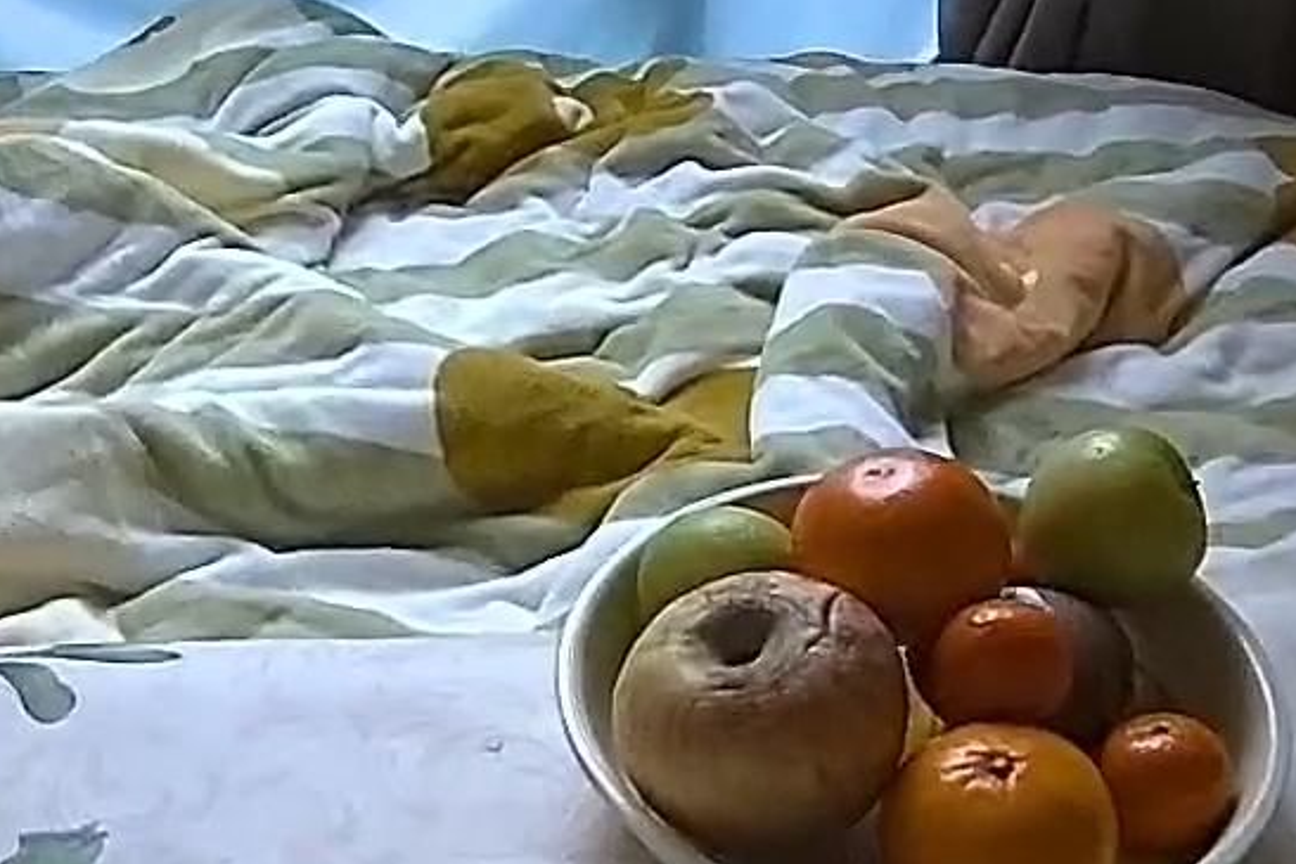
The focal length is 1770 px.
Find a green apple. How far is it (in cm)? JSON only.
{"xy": [1107, 505], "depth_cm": 47.4}
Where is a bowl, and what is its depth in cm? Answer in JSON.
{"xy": [1200, 654], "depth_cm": 48.5}
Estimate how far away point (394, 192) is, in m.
1.247
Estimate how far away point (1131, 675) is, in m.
0.463
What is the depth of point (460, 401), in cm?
90.7
